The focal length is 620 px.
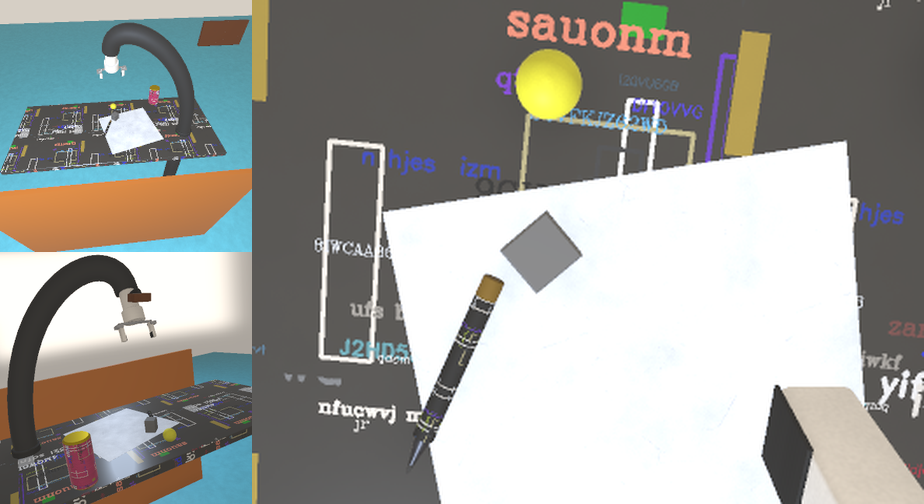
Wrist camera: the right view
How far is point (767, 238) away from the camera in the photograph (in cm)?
42.0

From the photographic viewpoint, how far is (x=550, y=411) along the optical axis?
421 mm

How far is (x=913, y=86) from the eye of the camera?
1.372 ft

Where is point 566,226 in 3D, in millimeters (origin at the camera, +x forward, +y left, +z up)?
(412, 14, 16)

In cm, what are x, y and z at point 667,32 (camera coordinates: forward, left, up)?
(40.7, -5.0, 13.6)

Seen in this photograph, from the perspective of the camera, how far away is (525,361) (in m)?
0.417

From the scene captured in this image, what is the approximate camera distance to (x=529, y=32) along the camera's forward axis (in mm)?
402

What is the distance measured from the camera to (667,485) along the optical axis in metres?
0.430

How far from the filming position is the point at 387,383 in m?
0.414

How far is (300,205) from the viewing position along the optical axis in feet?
1.316

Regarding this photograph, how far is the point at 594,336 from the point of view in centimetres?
41.9

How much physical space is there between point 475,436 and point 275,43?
0.283 meters

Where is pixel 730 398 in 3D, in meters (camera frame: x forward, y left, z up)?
(0.428, -0.099, -0.102)
